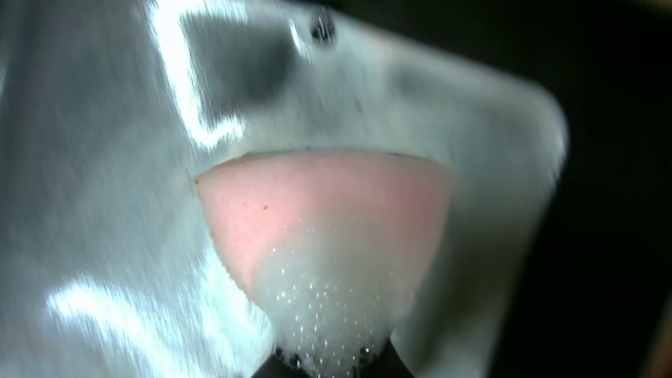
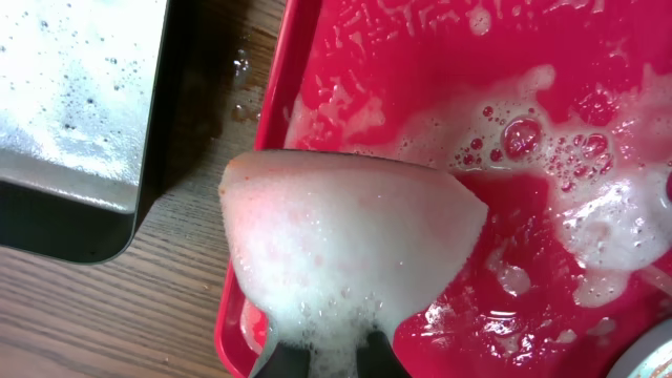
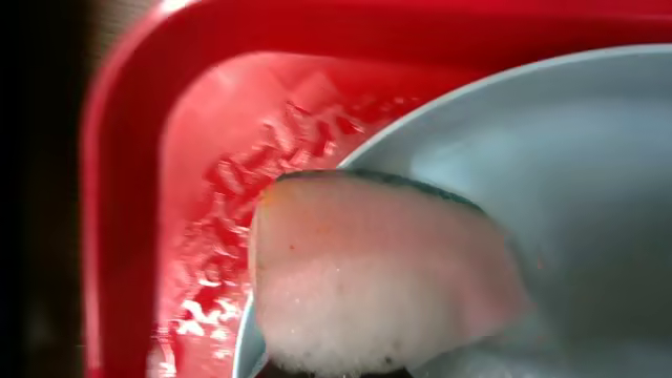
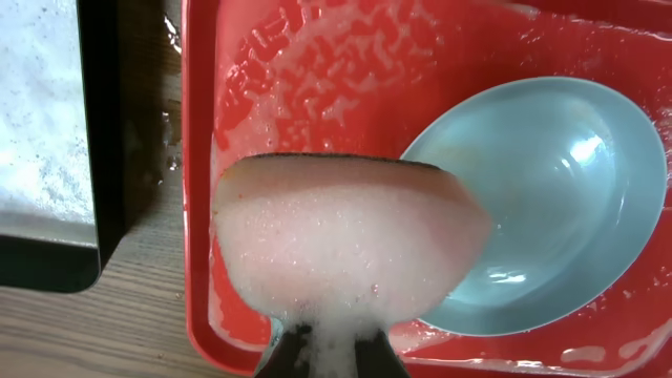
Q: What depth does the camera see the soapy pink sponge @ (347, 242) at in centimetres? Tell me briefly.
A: Depth: 7.6cm.
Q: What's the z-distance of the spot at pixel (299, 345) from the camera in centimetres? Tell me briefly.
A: Roughly 6.9cm from the viewpoint.
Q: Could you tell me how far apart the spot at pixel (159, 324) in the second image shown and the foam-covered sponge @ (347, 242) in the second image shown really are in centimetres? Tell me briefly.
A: roughly 19.3cm
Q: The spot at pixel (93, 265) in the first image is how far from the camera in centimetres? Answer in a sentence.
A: I'd say 10.7cm.
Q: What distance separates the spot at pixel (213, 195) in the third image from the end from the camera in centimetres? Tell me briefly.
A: About 18.4cm from the camera.
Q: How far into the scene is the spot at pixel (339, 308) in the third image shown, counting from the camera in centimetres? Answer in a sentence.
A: The depth is 7.2cm.
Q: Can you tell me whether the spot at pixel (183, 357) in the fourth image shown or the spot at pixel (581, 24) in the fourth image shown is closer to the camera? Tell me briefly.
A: The spot at pixel (581, 24) in the fourth image shown.
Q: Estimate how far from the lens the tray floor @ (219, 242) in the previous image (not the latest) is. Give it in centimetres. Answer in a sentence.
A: It's roughly 11.1cm from the lens.
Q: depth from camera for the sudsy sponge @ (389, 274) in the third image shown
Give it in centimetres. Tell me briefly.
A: Roughly 7.6cm from the viewpoint.
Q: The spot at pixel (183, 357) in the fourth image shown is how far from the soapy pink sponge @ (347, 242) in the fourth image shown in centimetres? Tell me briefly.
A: Around 27.8cm, point to point.
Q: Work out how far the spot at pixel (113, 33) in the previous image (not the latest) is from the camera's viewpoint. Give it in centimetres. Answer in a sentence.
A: It's 10.7cm away.
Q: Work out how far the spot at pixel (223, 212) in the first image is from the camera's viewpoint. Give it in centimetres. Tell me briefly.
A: About 10.8cm.
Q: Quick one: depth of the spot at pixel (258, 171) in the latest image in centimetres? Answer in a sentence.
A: It's about 8.6cm away.
